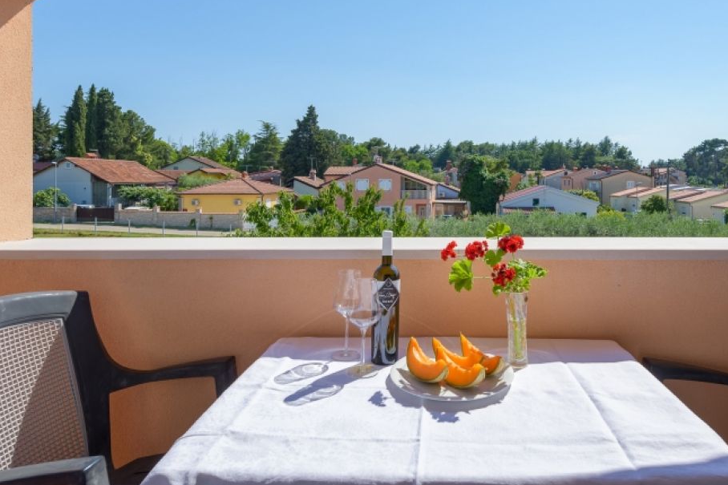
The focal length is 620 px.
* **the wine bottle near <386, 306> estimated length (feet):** 1
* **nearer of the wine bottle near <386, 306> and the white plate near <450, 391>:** white plate
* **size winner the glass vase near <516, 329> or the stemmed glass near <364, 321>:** stemmed glass
